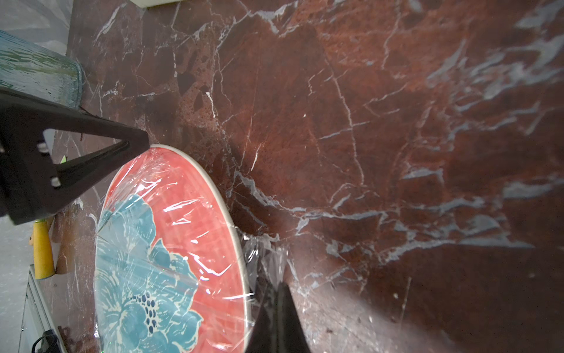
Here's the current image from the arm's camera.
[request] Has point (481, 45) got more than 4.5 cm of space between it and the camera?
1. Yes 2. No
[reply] 1. Yes
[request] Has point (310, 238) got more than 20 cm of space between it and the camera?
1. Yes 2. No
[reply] 2. No
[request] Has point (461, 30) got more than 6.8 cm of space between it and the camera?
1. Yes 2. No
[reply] 1. Yes
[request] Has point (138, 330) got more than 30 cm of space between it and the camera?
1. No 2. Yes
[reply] 1. No
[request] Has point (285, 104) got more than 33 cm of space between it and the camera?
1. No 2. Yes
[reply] 1. No
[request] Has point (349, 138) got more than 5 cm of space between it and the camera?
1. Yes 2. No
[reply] 1. Yes
